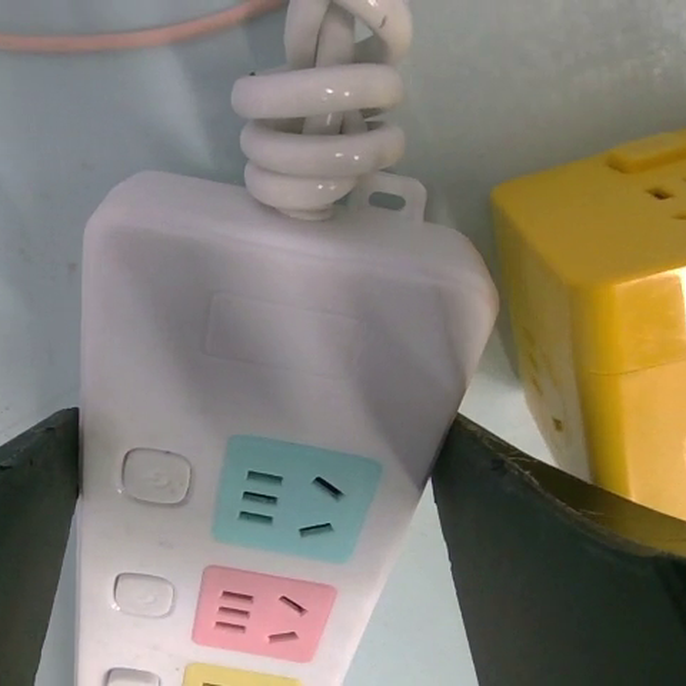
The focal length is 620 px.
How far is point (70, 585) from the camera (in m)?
0.21
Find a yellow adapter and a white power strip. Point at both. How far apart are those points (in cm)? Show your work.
Yellow adapter: pixel (683, 242), depth ≈ 8.9 cm
White power strip: pixel (285, 335), depth ≈ 10.9 cm
Difference across the image ≈ 5.9 cm
Depth difference = 10.9 - 8.9 = 2.0 cm
Total distance = sqrt(difference across the image^2 + depth difference^2) = sqrt(5.9^2 + 2.0^2) = 6.2 cm
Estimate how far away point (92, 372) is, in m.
0.12
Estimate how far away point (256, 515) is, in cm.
13.1
